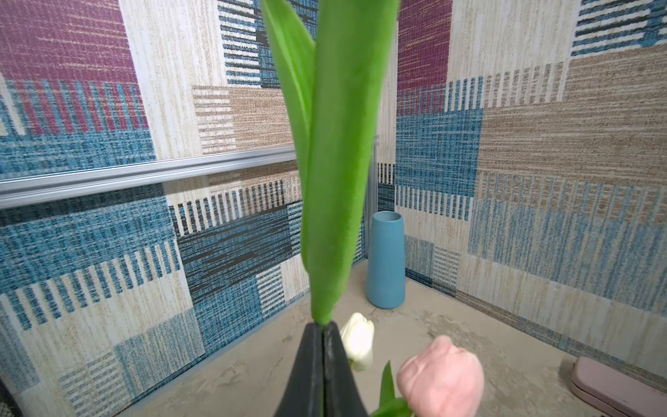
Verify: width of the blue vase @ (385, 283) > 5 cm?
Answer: yep
